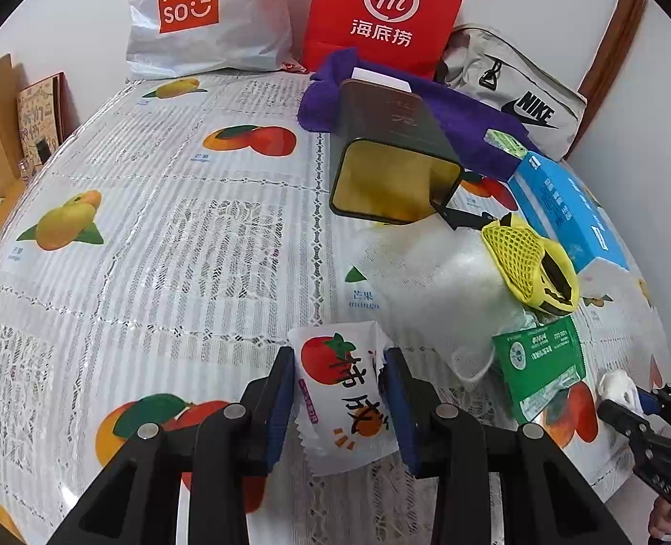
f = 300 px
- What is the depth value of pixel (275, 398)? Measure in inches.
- About 3.3 inches.
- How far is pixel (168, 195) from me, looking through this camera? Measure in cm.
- About 18.0 centimeters.
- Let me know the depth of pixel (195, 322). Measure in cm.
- About 13.4 centimeters.
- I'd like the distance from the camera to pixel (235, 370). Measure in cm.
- About 12.6 centimeters.
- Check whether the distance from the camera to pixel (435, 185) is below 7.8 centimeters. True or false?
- False.
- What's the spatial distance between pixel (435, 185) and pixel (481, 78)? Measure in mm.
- About 388 millimeters.
